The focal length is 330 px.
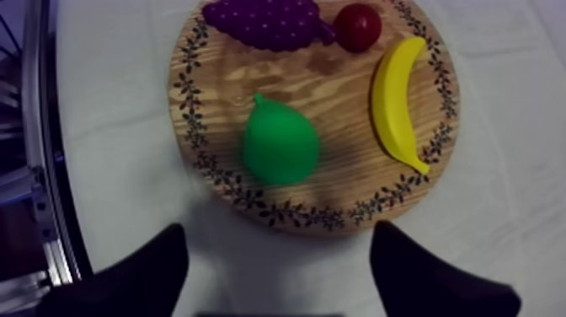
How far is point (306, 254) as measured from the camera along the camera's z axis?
11.52 inches

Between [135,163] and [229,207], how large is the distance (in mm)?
100

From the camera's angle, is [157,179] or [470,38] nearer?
[157,179]

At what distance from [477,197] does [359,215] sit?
0.148m

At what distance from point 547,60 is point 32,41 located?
67.6cm

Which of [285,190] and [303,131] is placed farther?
[285,190]

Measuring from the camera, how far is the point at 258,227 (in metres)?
0.290

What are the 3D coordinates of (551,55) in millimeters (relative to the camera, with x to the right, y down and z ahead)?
(392, -159, 364)

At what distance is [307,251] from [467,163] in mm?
198

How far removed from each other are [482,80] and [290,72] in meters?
0.233

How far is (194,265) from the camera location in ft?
0.916

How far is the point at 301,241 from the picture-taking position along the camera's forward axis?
0.962 feet

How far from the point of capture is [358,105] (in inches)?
12.36

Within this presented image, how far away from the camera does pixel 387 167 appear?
0.304 meters

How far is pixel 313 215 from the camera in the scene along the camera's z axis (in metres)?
0.286

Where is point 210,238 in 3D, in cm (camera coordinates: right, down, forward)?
(-7.5, 7.1, 28.4)

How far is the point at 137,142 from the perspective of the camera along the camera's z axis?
0.936ft

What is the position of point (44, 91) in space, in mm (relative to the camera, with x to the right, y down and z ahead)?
(-264, -73, 269)

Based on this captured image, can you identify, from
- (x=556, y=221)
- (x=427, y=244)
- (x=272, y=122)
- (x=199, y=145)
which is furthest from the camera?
(x=556, y=221)

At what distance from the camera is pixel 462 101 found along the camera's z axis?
1.088ft

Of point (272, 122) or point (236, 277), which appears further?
point (236, 277)

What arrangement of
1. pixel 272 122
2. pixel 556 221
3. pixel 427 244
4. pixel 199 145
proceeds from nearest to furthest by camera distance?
pixel 272 122 → pixel 199 145 → pixel 427 244 → pixel 556 221

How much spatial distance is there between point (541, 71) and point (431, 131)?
0.240 m
